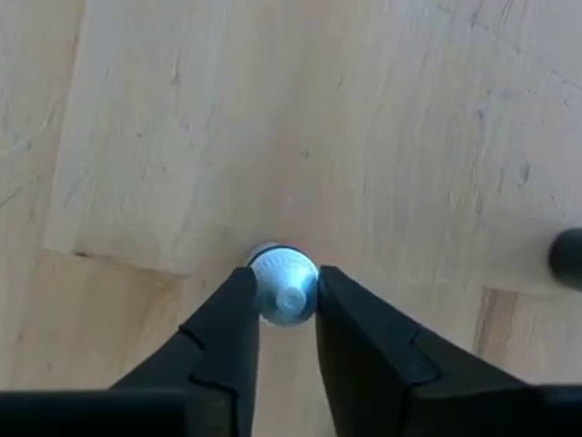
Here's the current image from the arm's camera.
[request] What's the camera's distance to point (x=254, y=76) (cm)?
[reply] 14
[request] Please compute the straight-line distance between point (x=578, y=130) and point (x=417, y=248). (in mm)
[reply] 57
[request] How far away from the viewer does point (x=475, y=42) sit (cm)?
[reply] 14
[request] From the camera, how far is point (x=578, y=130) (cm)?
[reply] 15
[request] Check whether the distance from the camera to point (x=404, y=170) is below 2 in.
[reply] no
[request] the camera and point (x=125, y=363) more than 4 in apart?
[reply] yes
